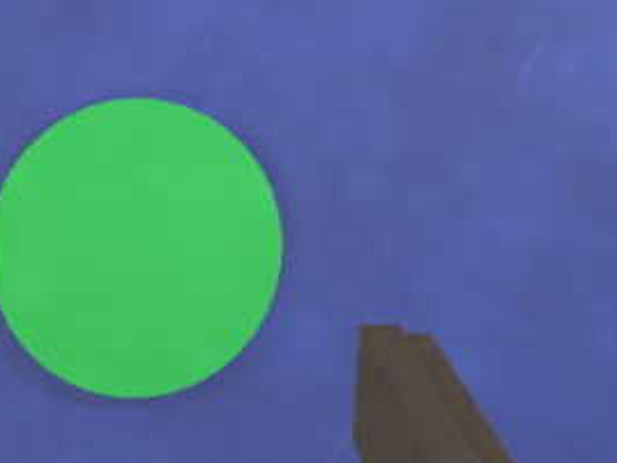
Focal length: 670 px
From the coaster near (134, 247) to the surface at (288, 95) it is 8 cm.
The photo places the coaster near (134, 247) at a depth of 22 cm.
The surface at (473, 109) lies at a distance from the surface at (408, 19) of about 4 cm.
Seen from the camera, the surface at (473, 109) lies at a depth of 26 cm.
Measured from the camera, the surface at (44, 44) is 21 cm away.
